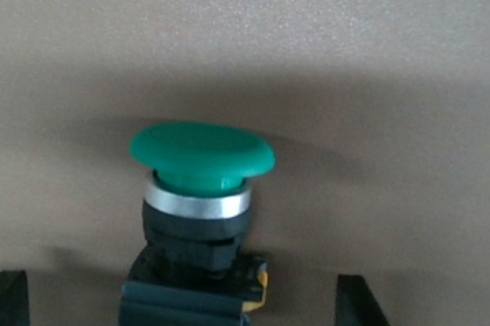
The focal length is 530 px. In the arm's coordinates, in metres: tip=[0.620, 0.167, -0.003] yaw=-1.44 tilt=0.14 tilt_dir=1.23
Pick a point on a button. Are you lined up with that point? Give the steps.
Button: at (195, 238)
Where the gripper would land: (187, 288)
Gap right in the image ≈ 0.007 m
Gap up in the image ≈ 0.024 m
Image right, in the arm's axes = (cos(yaw), sin(yaw)) = (cos(-1.44), sin(-1.44)) = (0.130, -0.991)
Image up, in the arm's axes = (-sin(yaw), cos(yaw)) = (0.991, 0.130)
Move = gap right · image right + gap up · image up = 0.007 · (0.130, -0.991) + 0.024 · (0.991, 0.130) = (0.025, -0.004) m
Target = tip + move = (0.620, 0.167) + (0.025, -0.004) = (0.645, 0.163) m
Distance to move = √(0.025² + (-0.004)²) = 0.025 m
Lined up (within 0.02 m)? 0.025 ≥ 0.02, so no
